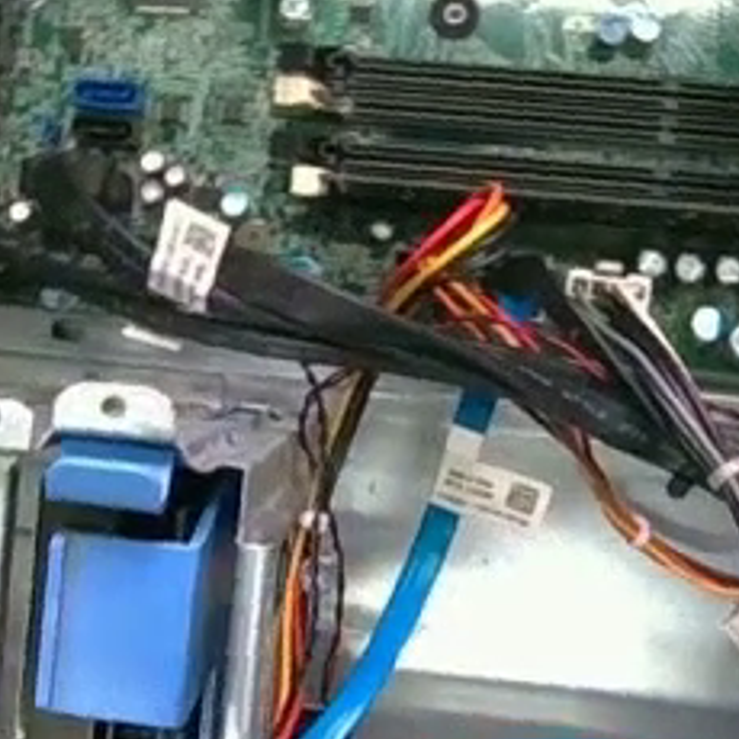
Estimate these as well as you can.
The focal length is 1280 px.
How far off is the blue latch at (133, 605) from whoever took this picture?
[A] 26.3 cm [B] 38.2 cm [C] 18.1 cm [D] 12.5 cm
C
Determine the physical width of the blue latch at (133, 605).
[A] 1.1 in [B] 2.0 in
A
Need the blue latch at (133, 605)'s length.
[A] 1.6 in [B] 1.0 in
A
